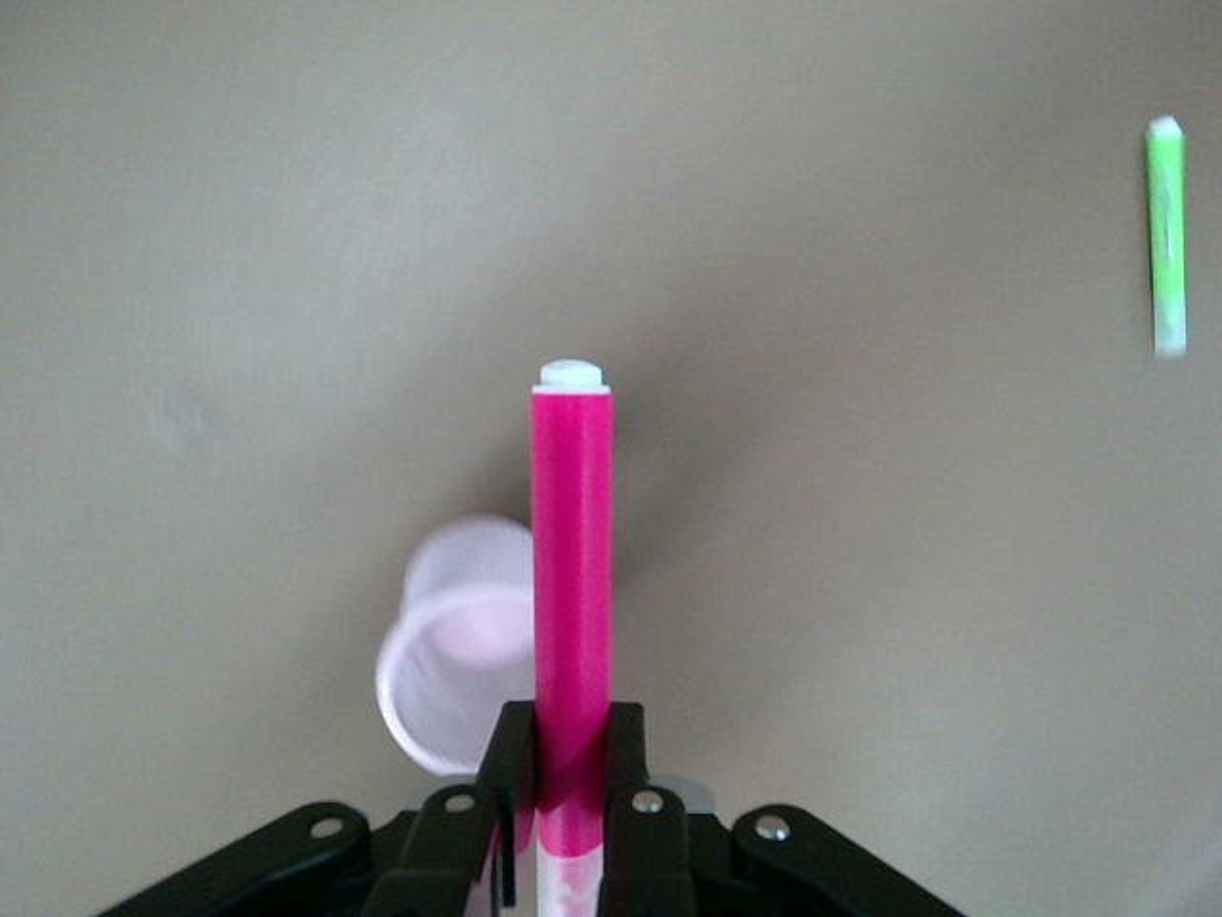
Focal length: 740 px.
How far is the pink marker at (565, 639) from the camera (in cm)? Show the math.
Actual size ≈ 1.4 cm
Opposite edges: (535, 639), (610, 639)
Size in pixels = 610 − 535 = 75 px
Distance from the camera = focal length × actual size ÷ size in pixels = 740 × 1.4 ÷ 75 = 13.8 cm
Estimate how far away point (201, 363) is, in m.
0.340
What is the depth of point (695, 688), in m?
0.430
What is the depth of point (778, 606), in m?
0.430
